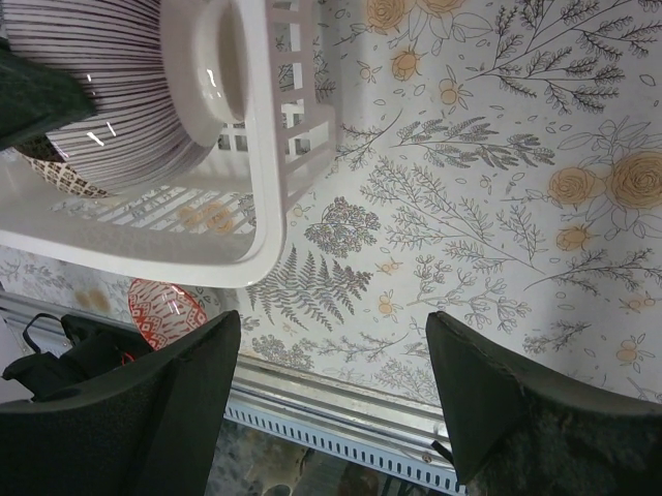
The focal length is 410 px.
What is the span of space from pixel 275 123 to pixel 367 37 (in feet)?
0.49

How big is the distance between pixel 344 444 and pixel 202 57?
467 mm

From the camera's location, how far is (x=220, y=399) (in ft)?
0.40

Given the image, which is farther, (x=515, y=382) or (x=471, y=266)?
(x=471, y=266)

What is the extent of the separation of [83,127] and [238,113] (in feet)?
0.21

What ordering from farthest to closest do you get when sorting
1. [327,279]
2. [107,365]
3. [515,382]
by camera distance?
[107,365]
[327,279]
[515,382]

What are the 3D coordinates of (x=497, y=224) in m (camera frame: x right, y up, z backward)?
(0.125, 0.022, -0.311)

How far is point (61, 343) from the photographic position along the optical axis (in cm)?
69.2

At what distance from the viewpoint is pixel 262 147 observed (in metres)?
0.19

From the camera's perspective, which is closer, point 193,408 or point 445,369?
point 193,408

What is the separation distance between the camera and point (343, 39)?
0.30 metres

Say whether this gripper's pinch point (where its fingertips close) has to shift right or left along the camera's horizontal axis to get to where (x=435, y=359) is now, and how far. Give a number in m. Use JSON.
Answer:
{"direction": "right", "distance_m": 0.034}

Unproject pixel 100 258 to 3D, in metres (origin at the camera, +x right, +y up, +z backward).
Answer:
(-0.164, -0.004, -0.282)

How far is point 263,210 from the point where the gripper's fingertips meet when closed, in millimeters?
80

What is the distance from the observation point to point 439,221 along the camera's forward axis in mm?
328

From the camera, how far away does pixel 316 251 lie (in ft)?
1.28

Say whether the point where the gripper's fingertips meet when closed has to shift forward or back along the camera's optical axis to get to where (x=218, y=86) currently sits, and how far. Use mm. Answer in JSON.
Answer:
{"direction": "forward", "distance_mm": 19}

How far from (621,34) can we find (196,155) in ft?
0.82

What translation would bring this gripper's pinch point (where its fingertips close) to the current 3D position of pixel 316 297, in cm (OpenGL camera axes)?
(-1.8, -2.6, -26.7)

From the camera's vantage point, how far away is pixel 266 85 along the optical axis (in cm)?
17.8

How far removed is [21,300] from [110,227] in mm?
536

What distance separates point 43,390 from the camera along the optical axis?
1.608 feet

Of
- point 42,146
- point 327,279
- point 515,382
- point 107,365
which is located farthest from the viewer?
point 107,365

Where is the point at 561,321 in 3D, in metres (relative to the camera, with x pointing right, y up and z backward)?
(0.182, -0.055, -0.323)

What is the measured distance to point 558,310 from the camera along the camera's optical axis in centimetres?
32.0

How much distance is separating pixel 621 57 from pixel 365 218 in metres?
0.20

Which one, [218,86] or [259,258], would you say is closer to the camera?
[218,86]
